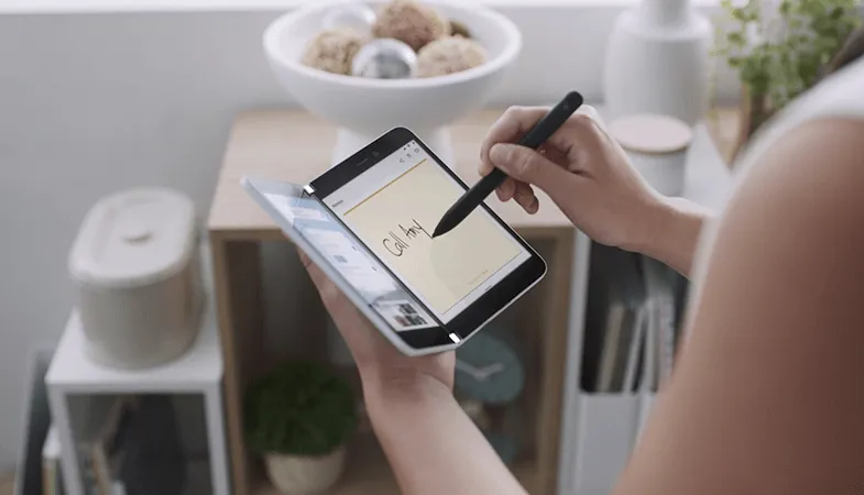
farther one between the black stylus pen and the spot at pixel x=32, y=338: the spot at pixel x=32, y=338
closest between the dual-screen phone and the white ceramic canister at x=138, y=278: the dual-screen phone
measured distance the dual-screen phone at x=401, y=242 to the spot at pixel x=116, y=111: 58 cm
camera depth of the canister lid at x=134, y=239: 164 cm
